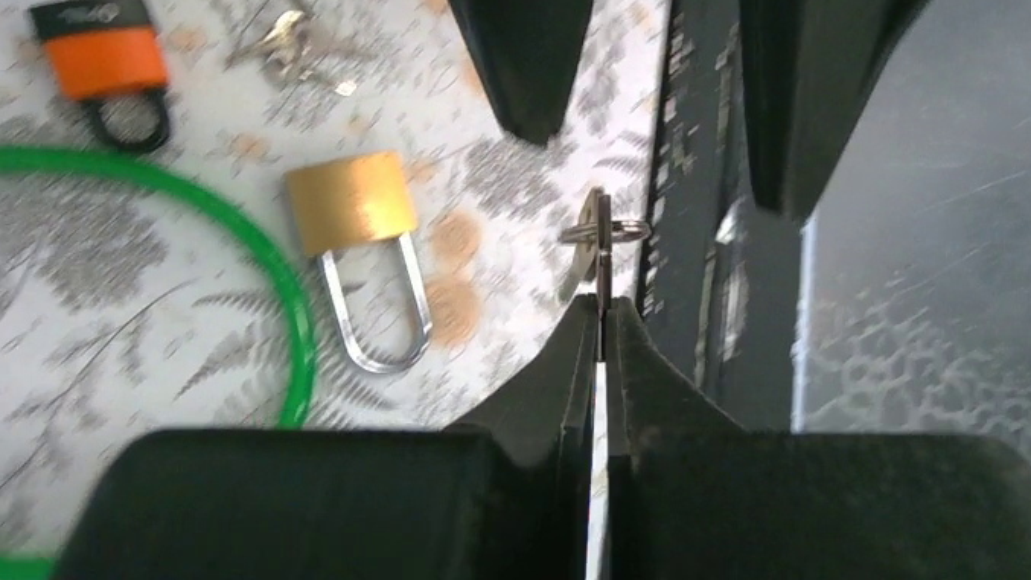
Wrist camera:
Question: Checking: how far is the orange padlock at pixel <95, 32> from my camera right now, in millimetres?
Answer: 294

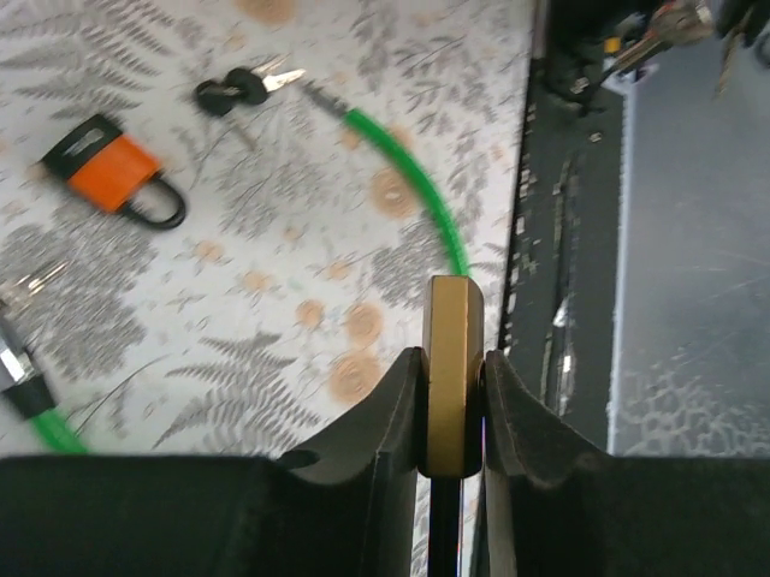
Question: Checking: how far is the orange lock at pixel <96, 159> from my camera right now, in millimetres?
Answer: 295

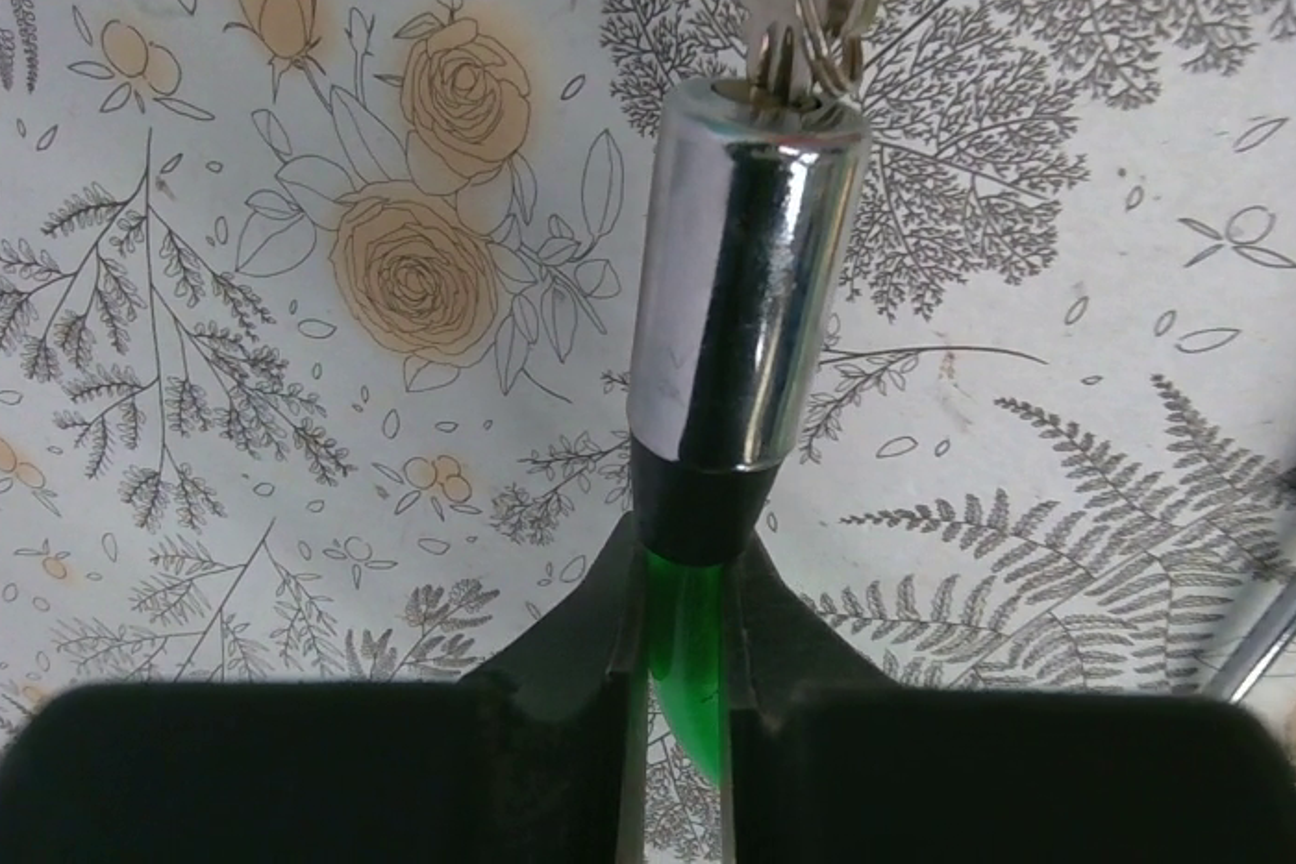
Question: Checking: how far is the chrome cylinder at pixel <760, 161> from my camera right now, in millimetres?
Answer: 71

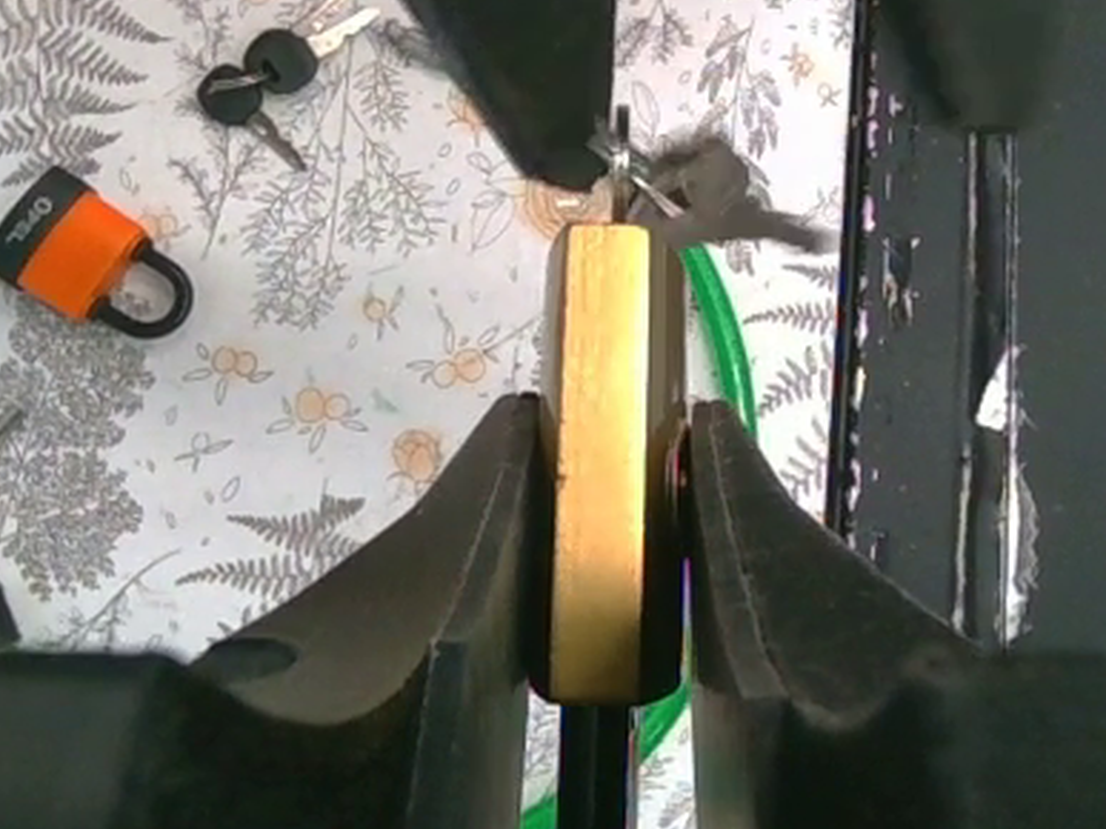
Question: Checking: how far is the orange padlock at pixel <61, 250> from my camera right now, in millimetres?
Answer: 445

